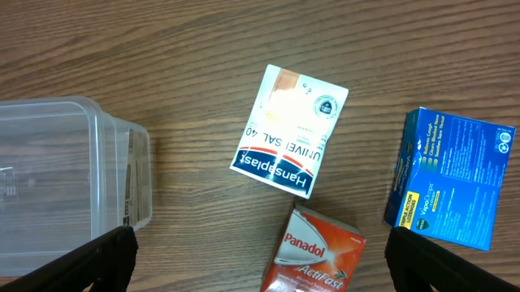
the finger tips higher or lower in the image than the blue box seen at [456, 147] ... lower
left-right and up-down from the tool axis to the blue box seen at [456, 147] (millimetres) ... 176 to the right, 27 down
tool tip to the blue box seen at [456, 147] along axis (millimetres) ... 140
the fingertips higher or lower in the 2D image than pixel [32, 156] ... lower
